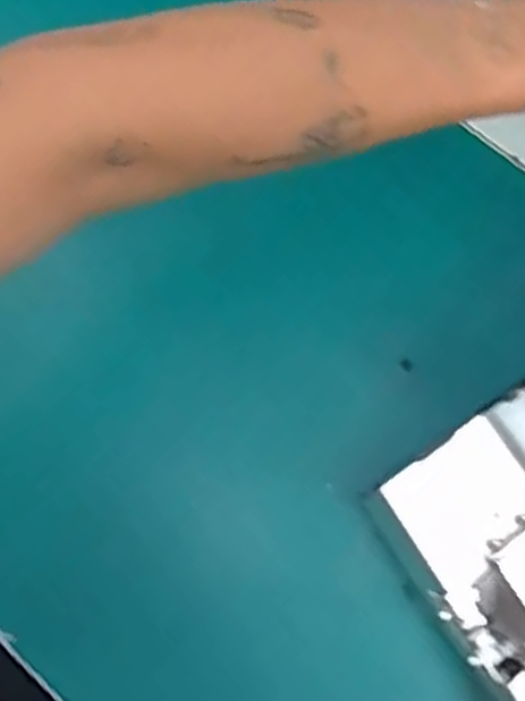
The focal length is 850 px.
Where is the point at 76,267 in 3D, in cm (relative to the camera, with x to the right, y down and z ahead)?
(-10.0, -4.8, 46.9)

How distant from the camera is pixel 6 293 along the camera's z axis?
0.46m

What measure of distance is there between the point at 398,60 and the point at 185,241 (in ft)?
0.70

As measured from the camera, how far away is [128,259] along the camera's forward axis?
0.48 metres

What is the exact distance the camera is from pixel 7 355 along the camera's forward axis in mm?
469

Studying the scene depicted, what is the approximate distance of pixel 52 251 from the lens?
460 millimetres

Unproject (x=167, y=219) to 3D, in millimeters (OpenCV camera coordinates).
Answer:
(-54, -76, 481)

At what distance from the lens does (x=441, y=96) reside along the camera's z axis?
32.4 cm

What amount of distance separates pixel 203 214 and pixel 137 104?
0.21 metres

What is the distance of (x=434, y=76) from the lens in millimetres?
316

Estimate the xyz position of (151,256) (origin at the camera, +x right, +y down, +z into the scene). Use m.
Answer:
(-0.062, -0.056, 0.486)

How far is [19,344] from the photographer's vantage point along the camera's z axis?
0.47m

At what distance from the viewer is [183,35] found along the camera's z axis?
285 millimetres

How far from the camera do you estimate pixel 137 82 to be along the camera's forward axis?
277 mm

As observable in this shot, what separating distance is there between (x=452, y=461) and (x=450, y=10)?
0.605ft
